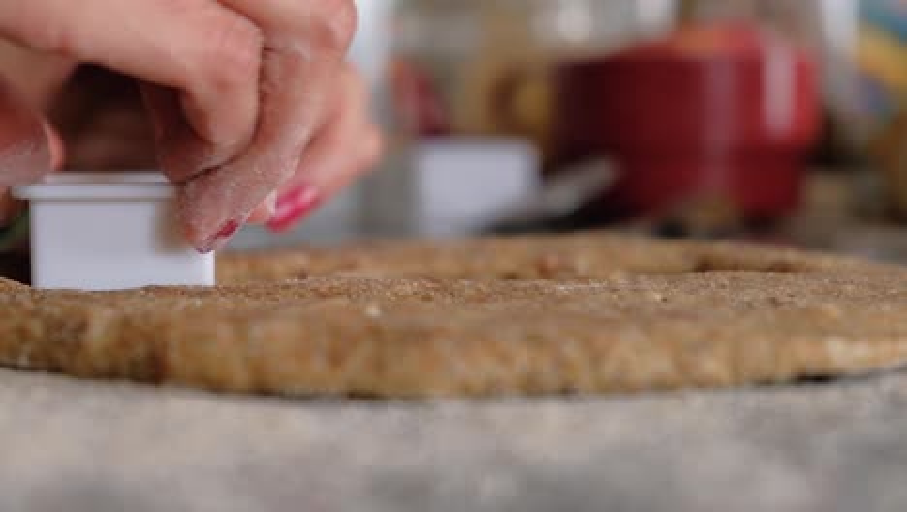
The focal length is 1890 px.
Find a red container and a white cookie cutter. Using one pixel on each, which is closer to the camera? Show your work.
Red container: pixel (696, 121), depth ≈ 102.1 cm
White cookie cutter: pixel (109, 233), depth ≈ 48.0 cm
Compare the depths: 48.0 < 102.1
Closer to the camera: white cookie cutter
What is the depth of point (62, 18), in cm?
43.5
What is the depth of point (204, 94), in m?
0.455
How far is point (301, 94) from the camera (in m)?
0.461
